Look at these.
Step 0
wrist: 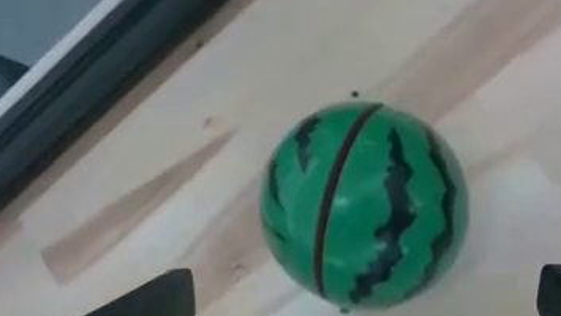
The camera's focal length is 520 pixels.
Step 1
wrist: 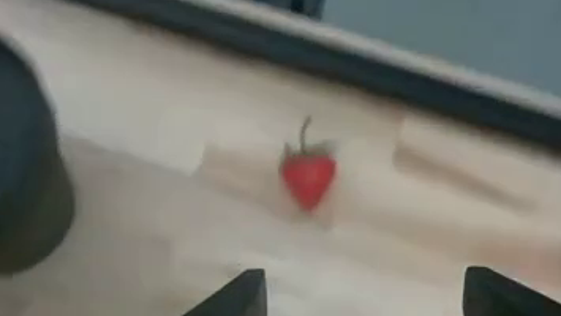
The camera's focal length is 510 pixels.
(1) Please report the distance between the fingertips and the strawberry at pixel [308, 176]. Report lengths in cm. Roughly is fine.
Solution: 20 cm.
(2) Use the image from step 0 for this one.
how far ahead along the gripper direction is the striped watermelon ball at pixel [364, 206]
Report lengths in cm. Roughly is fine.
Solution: 3 cm.
